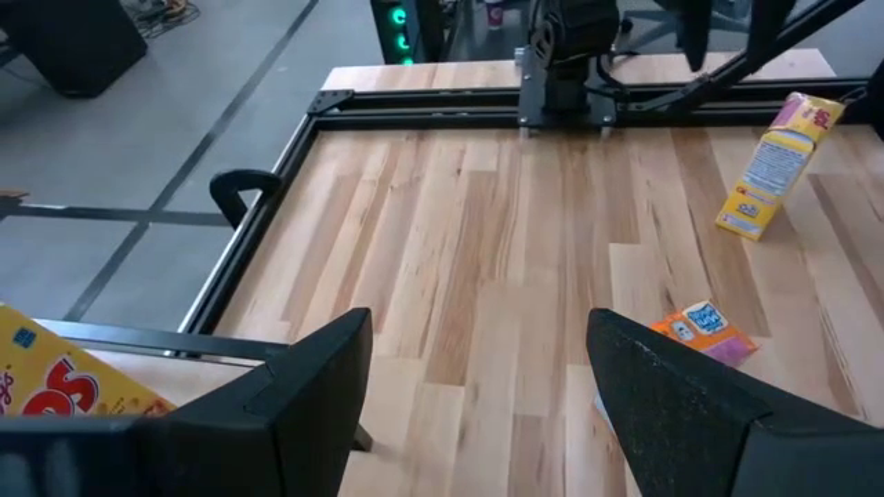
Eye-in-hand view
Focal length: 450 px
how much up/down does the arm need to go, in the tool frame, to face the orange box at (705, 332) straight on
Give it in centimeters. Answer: 8.5 cm down in the wrist view.
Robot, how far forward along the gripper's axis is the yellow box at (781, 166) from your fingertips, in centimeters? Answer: The yellow box at (781, 166): 29.6 cm.
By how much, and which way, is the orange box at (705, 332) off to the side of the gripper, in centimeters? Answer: Around 15.0 cm to the right.
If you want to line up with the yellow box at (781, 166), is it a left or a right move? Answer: right
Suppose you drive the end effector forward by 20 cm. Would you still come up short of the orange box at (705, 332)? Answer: nope
